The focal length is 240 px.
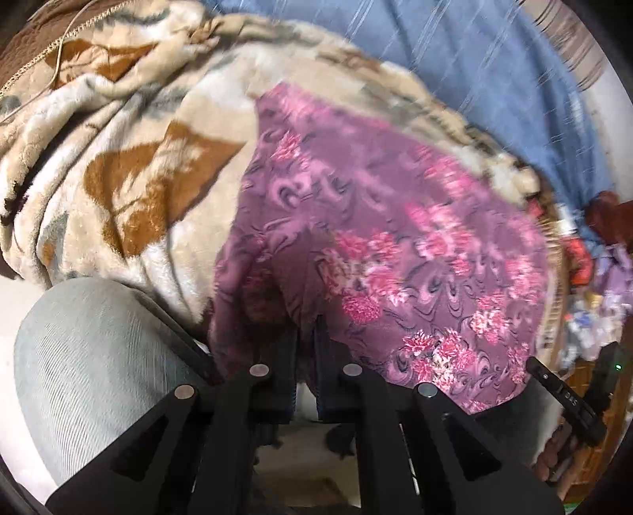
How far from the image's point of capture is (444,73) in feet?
1.081

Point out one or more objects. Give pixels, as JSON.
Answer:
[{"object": "blue striped cloth", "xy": [475, 71]}, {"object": "beige floral blanket", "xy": [131, 166]}]

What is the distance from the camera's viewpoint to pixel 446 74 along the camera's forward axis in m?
0.331
